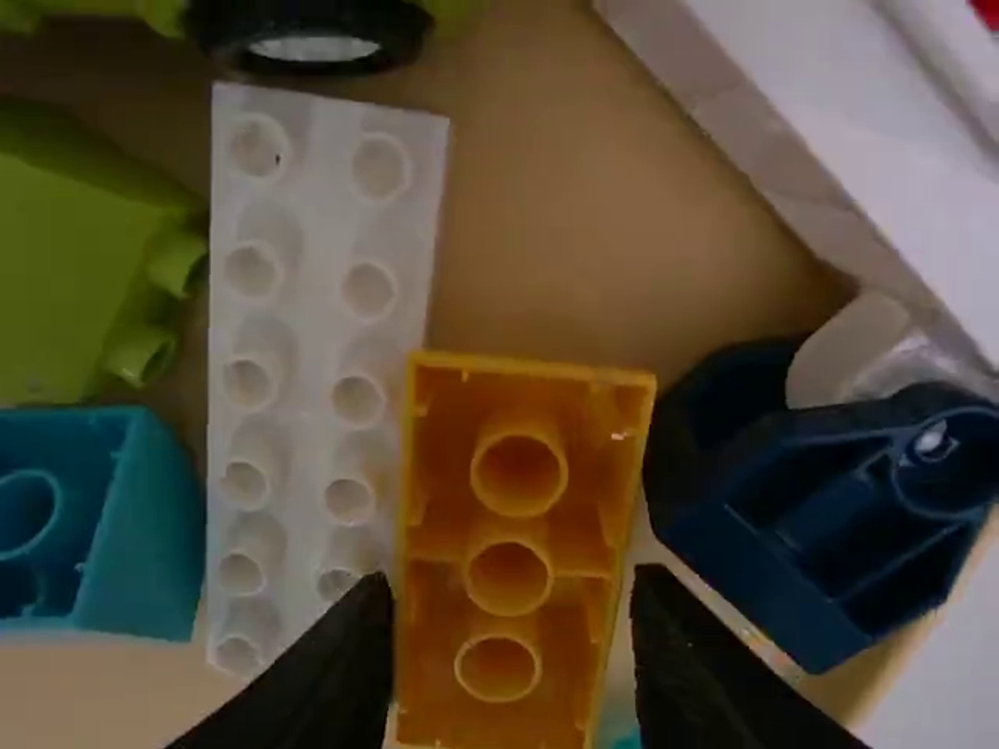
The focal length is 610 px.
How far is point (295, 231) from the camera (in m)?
0.088
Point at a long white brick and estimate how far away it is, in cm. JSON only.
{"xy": [320, 345], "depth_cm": 9.3}
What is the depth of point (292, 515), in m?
0.101
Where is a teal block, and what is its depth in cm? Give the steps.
Pixel: (142, 532)
Edges: (102, 408), (102, 634)
Size in the image = 634 − 408 = 226 px
Real size ≈ 3.3 cm
Distance = focal length × real size / size in the image = 610 × 3.3 / 226 = 8.9 cm
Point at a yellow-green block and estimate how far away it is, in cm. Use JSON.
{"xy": [71, 252], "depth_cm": 7.7}
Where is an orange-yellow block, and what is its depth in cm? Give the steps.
Pixel: (439, 657)
Edges: (398, 546), (622, 567)
Size in the image = √((622 − 398)² + (567 − 546)²) = 225 px
Real size ≈ 3.1 cm
Distance = focal length × real size / size in the image = 610 × 3.1 / 225 = 8.4 cm
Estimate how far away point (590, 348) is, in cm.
10.1
